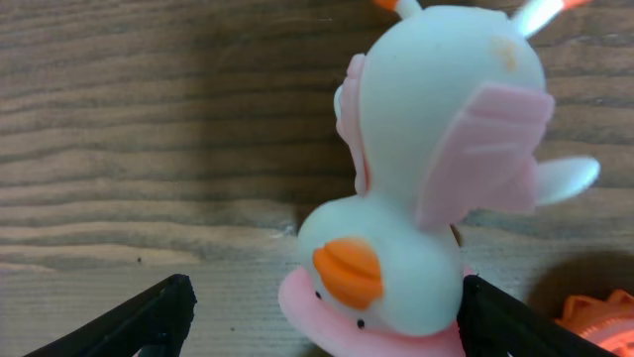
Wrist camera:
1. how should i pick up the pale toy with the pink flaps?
grip it gently around its main body rather than by the flaps or thin limbs, since those stick out and could bend.
2. tool tip to the duck seen at (435,158), distance please
Measure in mm. No need to be exact.
52 millimeters.
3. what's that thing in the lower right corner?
it's a reddish-orange object with a ridged surface, only partly in view, and i can't tell exactly what it is.
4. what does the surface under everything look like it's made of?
it looks like wood, with a brown grain running across it.
